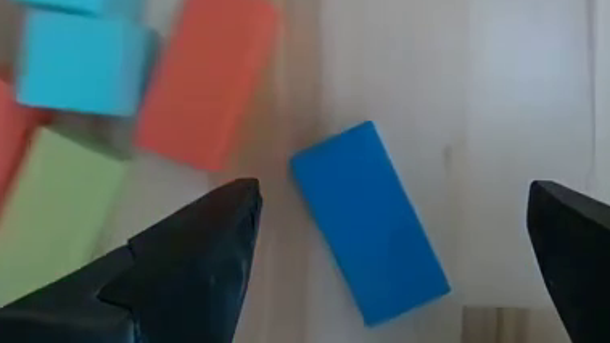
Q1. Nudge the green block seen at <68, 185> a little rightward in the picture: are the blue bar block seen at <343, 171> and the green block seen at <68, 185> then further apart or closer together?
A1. Closer together

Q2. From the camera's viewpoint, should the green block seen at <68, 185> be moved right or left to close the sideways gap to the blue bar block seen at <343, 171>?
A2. Right

